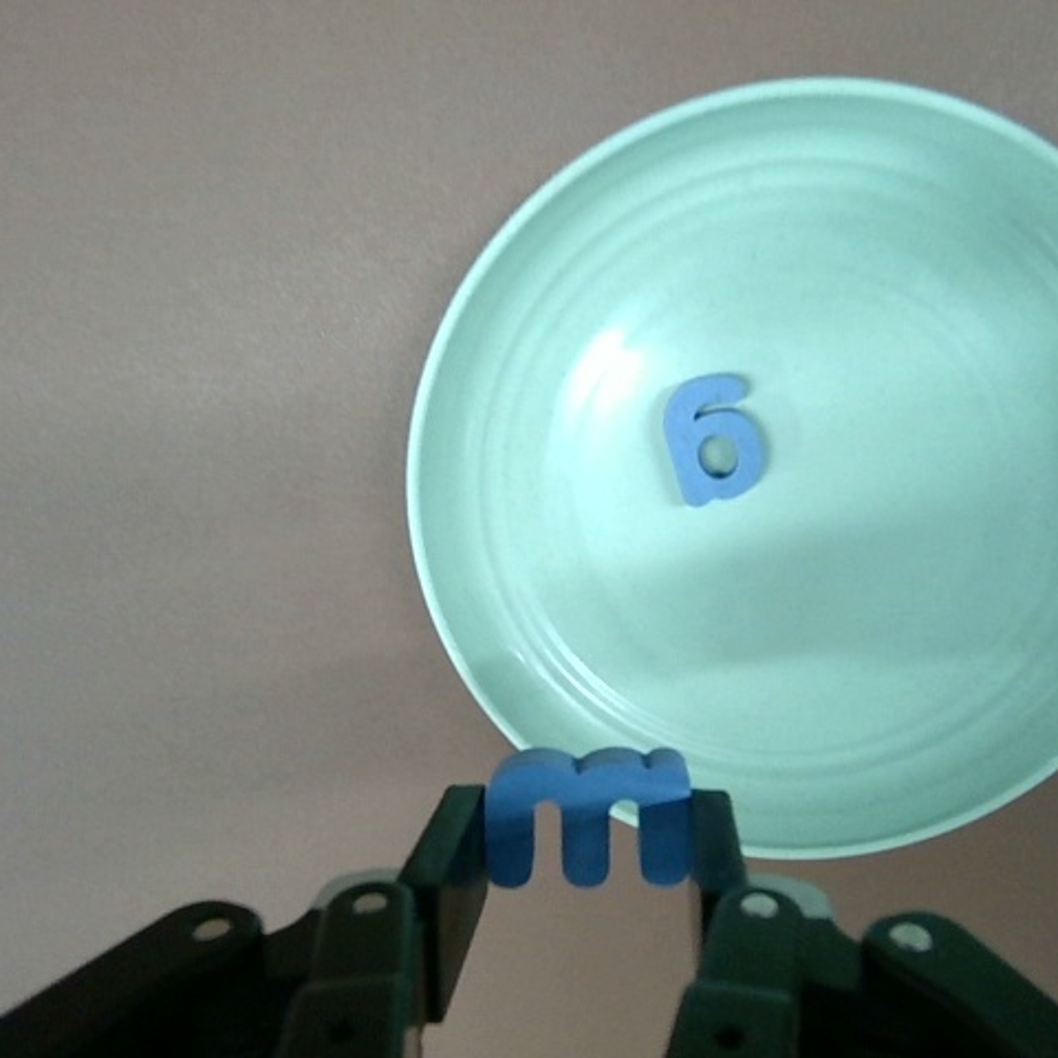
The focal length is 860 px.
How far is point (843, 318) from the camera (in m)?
0.221
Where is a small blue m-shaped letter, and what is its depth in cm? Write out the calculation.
Location: (591, 814)
Opposite edges: (589, 754), (589, 887)
Apparent span = 887 - 754 = 133 px
Physical span ~ 2.5 cm
Depth = focal length * physical span / apparent span = 860 * 2.5 / 133 = 16.2 cm
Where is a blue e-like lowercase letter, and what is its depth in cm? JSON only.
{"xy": [715, 433], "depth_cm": 22.7}
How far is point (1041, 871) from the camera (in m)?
0.268
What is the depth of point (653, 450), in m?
0.233
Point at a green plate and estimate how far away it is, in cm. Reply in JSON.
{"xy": [964, 441], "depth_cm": 22.7}
